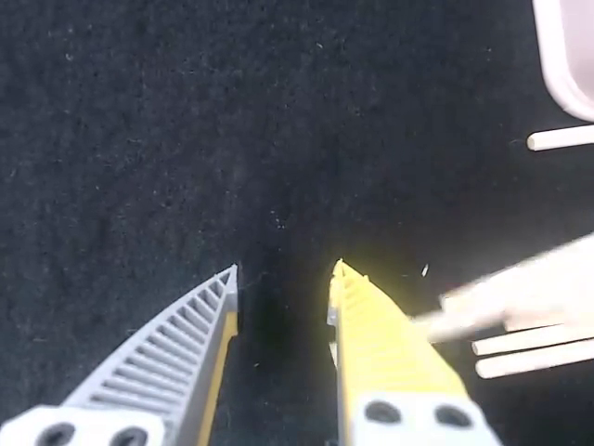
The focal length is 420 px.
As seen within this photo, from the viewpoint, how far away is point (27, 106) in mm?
136

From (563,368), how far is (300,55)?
5.22 inches

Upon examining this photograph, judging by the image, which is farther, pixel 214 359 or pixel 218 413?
pixel 218 413

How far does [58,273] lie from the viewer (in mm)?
134

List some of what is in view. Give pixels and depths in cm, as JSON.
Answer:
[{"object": "basket", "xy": [566, 65], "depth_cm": 14.0}]

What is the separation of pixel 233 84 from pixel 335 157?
1.64 inches

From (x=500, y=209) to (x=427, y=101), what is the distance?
4.3 cm

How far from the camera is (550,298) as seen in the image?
0.449ft

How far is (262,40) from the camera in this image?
0.141 m

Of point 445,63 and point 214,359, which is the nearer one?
point 214,359

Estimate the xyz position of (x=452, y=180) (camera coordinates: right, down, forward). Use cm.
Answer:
(5.5, -1.2, 14.0)

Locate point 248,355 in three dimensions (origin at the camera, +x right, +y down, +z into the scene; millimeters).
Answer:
(-12, 44, 135)

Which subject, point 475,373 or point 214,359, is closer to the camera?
point 214,359

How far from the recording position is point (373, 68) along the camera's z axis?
142mm

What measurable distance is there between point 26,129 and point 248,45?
7.7cm

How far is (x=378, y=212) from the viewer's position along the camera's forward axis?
139 mm

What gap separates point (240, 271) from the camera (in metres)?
0.136

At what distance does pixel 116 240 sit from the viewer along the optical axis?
0.135 m
